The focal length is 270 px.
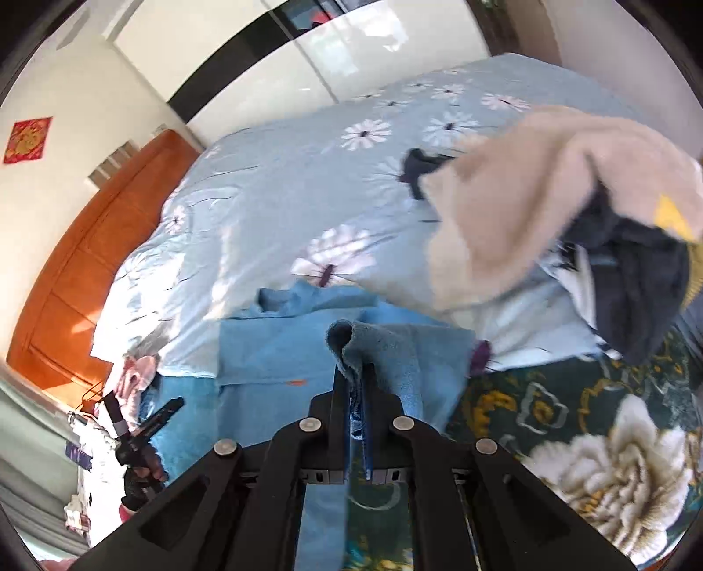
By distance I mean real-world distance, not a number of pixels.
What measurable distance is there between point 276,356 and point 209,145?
2065mm

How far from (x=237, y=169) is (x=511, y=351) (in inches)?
51.51

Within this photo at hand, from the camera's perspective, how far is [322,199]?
623 millimetres

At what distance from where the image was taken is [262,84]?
125.9cm

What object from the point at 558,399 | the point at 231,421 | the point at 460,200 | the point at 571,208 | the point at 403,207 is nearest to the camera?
the point at 571,208

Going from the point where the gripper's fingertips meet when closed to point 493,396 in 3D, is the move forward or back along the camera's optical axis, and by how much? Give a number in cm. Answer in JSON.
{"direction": "forward", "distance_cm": 11.4}

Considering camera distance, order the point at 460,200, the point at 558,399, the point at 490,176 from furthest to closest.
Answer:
the point at 460,200, the point at 490,176, the point at 558,399

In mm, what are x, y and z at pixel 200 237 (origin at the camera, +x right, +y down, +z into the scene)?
(-631, -273, 990)

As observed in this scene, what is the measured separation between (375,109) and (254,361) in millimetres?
995

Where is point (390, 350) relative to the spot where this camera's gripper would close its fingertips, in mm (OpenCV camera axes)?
(18, -14, -5)

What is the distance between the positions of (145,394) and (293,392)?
56.1 centimetres

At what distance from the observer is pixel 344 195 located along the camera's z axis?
1.908 feet

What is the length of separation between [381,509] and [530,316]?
266mm

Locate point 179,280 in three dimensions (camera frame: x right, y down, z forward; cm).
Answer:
(-65.1, -8.3, 87.9)

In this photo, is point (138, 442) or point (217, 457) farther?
point (138, 442)

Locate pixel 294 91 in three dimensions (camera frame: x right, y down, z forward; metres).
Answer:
(-0.355, -1.348, 1.303)

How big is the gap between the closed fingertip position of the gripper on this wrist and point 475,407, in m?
0.19

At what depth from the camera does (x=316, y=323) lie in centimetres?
38.6

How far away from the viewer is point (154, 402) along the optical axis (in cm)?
59.0

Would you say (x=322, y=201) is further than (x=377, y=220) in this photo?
Yes

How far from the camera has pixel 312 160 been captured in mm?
817

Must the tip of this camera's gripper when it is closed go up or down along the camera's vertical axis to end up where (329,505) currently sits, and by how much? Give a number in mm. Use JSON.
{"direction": "down", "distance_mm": 207}

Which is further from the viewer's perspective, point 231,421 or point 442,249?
point 231,421

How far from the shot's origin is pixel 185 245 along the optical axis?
39.17 inches

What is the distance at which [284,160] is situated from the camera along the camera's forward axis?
967 millimetres

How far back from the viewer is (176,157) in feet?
4.22

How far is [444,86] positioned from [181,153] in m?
1.59
